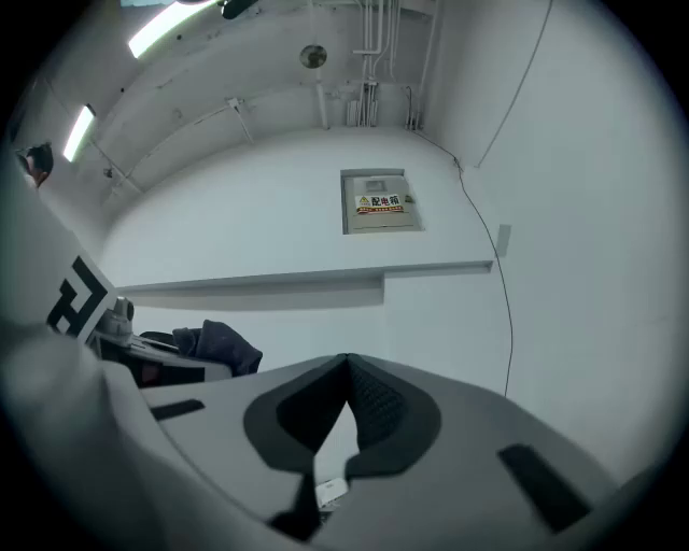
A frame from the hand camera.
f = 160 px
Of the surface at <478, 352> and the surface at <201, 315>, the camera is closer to the surface at <478, 352>.
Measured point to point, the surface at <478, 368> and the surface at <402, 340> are 454 millimetres apart.
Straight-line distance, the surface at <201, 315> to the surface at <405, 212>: 1478 millimetres.
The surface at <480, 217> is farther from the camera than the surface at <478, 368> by 234 millimetres.
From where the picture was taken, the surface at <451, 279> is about 782 millimetres away.
